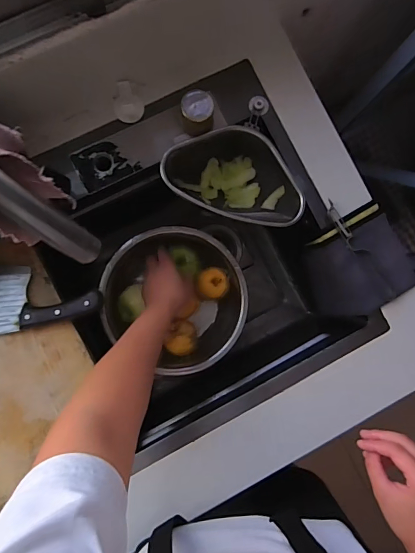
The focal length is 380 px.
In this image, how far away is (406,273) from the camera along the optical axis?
56.3 cm

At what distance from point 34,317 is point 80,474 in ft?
0.96

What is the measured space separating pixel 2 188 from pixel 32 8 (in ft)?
0.88

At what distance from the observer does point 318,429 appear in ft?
1.92

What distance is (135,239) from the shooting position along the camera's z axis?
25.79 inches

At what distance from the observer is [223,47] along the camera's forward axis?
1.842ft

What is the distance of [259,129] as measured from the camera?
0.56m

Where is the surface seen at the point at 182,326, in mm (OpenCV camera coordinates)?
(-44, 89, 679)

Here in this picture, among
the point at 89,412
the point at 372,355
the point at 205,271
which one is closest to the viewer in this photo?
the point at 89,412

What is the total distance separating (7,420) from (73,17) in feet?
1.65

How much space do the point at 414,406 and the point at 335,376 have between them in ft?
6.02

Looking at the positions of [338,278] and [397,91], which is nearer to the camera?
[338,278]

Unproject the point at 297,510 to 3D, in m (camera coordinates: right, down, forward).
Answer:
(0.188, 0.490, 0.798)

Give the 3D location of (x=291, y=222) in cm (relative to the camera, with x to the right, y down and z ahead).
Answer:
(12.5, -8.0, 56.7)

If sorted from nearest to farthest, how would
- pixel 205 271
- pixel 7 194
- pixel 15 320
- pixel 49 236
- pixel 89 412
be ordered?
1. pixel 7 194
2. pixel 49 236
3. pixel 89 412
4. pixel 15 320
5. pixel 205 271

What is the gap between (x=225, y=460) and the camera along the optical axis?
590 millimetres

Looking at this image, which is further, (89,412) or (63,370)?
(63,370)

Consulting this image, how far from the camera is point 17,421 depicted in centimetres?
52.2

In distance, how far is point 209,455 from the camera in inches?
23.35

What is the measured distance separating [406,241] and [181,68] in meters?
0.78

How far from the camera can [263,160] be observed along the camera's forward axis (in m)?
0.62

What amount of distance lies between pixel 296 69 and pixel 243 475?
0.62m

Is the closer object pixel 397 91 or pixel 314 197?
pixel 314 197
